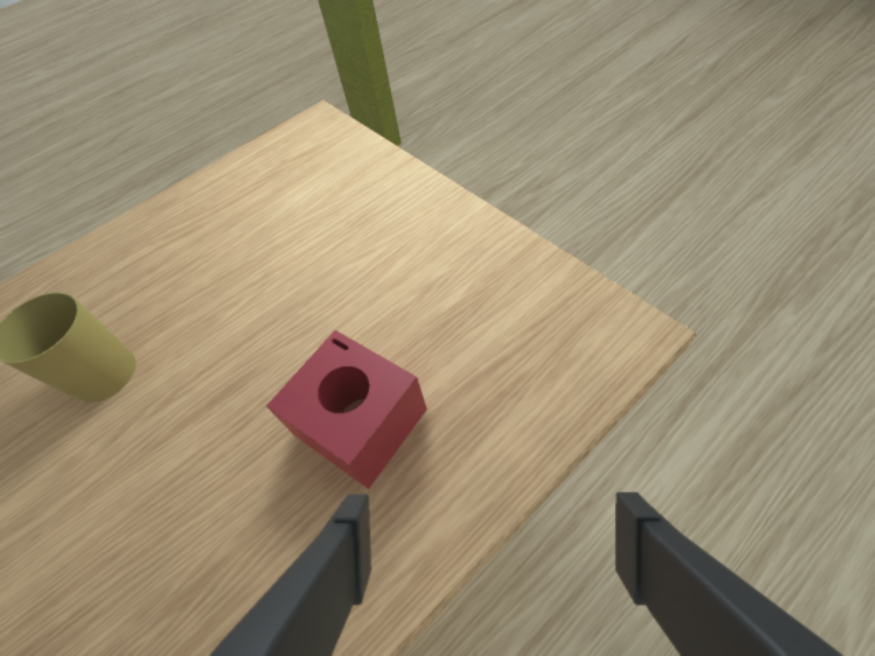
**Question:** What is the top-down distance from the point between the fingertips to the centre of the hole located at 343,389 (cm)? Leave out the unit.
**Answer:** 19.0

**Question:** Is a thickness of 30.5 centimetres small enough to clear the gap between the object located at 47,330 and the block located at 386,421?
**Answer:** No

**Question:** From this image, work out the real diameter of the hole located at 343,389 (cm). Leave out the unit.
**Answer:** 4.4

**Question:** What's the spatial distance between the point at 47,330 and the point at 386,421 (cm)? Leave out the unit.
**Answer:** 37.3

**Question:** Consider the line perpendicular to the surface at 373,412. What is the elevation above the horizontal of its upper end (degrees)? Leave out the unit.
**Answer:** 90

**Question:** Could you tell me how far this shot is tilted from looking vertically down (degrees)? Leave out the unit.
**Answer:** 34

